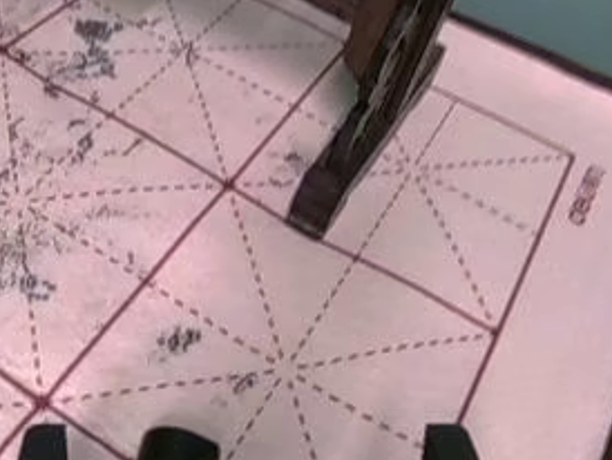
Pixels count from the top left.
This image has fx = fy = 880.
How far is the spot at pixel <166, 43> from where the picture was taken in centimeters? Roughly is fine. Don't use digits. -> Thirty-four centimetres
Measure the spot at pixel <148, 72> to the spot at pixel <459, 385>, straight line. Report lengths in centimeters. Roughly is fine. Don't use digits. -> Sixteen centimetres
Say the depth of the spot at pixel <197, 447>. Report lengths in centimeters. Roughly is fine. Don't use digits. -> Twenty-two centimetres
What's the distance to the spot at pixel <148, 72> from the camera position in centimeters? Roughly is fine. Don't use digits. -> Thirty-three centimetres
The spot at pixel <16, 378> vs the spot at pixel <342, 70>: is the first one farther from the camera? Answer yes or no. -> No
